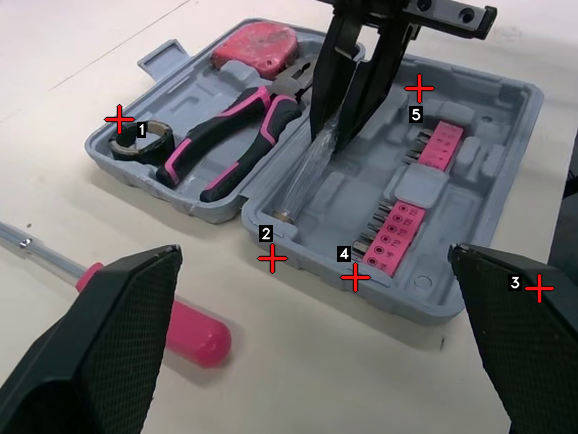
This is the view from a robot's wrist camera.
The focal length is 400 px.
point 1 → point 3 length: 10.4 inches.
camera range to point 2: 8.7 inches.
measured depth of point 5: 11.3 inches.
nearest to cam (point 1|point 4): Point 4.
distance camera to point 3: 2.7 inches.
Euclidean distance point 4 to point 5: 6.7 inches.
